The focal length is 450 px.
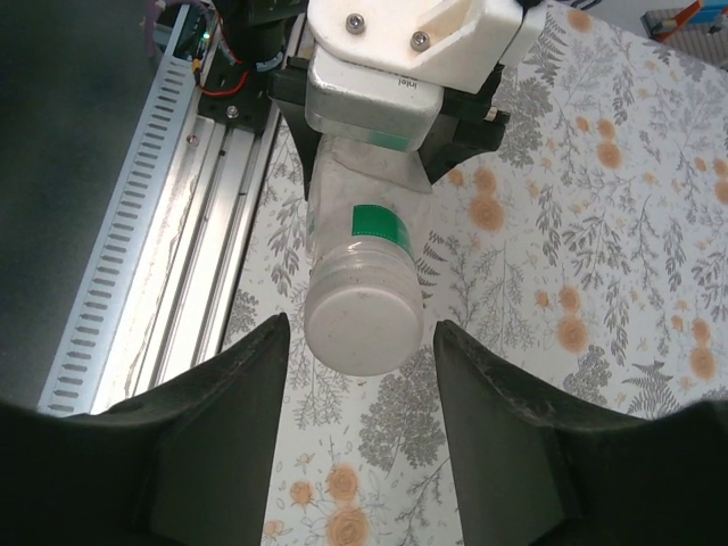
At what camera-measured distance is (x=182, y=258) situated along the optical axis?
0.428 m

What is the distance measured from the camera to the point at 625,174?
60.3 centimetres

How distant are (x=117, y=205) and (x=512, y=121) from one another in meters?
0.470

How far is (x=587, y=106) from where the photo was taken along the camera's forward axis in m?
0.615

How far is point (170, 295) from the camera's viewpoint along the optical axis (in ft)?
1.367

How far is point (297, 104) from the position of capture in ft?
0.651

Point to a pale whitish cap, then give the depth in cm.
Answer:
(362,328), 14.4 cm

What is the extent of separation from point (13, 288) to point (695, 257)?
2.576 ft

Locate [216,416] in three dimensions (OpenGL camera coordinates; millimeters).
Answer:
(-26, -25, -77)

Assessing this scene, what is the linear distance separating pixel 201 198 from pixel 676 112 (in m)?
0.683

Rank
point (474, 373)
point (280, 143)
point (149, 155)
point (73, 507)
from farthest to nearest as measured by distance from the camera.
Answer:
point (280, 143)
point (149, 155)
point (474, 373)
point (73, 507)

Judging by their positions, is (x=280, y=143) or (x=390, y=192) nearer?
(x=390, y=192)

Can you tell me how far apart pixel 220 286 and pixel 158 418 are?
1.243 feet

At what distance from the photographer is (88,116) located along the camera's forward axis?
436 millimetres

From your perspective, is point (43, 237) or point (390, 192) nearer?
point (390, 192)

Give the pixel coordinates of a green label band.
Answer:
(381, 223)

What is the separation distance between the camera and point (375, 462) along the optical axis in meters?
0.429

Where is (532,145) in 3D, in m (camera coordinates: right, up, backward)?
(0.215, 0.163, -0.574)

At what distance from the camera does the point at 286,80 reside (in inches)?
7.62
